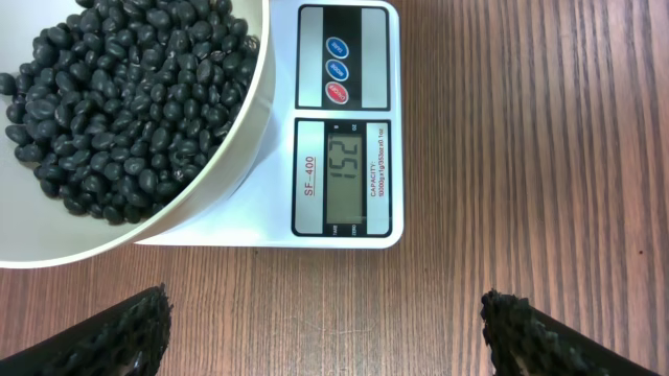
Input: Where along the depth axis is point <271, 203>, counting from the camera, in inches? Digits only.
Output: 7.5
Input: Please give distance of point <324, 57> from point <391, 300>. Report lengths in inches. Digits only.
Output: 5.9
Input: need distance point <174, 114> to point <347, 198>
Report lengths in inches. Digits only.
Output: 3.9
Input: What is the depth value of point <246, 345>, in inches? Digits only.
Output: 8.0
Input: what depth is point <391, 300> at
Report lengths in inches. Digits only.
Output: 7.8
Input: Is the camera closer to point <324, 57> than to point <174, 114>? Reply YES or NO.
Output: NO
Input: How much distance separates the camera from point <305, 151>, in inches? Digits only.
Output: 7.6
